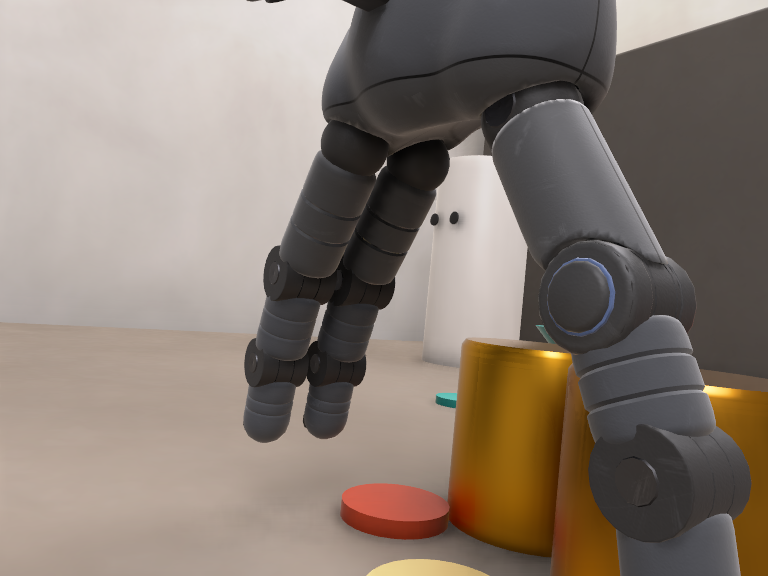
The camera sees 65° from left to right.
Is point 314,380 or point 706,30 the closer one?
point 314,380

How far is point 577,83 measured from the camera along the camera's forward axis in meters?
0.165

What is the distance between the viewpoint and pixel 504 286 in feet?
3.329

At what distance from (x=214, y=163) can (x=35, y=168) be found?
1.167 feet

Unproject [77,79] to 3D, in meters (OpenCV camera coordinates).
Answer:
(-0.611, -0.416, 1.201)

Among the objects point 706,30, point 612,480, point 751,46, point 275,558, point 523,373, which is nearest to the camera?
point 612,480

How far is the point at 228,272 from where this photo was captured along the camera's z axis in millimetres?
1394

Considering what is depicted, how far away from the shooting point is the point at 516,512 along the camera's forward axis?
0.862ft

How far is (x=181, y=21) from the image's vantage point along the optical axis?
131.2 cm

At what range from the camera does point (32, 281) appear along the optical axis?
1.171m

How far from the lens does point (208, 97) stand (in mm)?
1352

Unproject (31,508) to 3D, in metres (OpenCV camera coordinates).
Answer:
(-0.152, 0.095, 0.260)

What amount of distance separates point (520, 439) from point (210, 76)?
129.6 cm

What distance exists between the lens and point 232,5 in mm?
1375

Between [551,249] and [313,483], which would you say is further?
[313,483]

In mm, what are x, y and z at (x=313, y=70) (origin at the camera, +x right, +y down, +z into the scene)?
(-175, -541, 1498)

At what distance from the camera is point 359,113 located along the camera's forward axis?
20.7cm

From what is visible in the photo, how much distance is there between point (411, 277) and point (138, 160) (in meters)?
0.771

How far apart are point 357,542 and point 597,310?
17.1 centimetres

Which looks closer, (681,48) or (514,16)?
(514,16)

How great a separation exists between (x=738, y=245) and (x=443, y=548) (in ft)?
3.701

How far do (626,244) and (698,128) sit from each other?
1291 millimetres

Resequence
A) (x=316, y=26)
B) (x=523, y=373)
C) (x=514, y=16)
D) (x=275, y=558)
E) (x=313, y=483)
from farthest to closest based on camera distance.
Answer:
1. (x=316, y=26)
2. (x=313, y=483)
3. (x=523, y=373)
4. (x=275, y=558)
5. (x=514, y=16)
